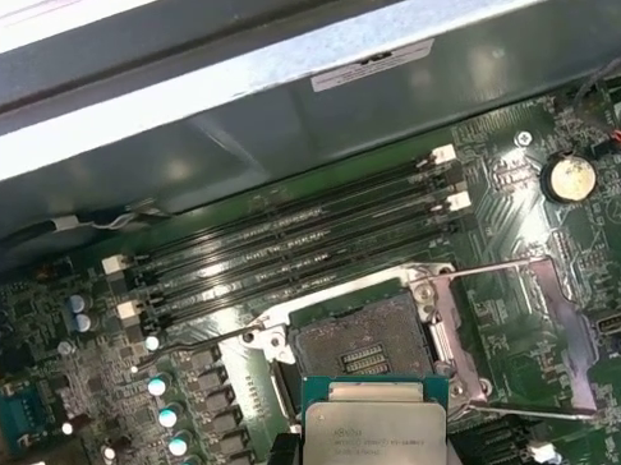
I'd like the distance from the camera to the surface at (198, 358). Give it in cm.
22.7 cm
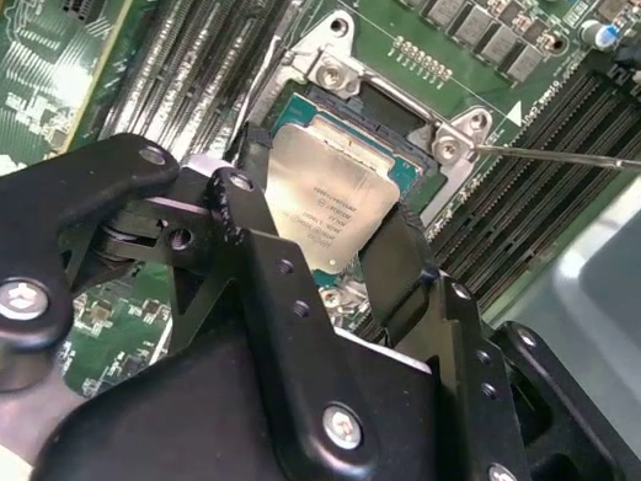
I'd like the distance from the camera to the surface at (80, 365). Give it in cm.
20.8 cm
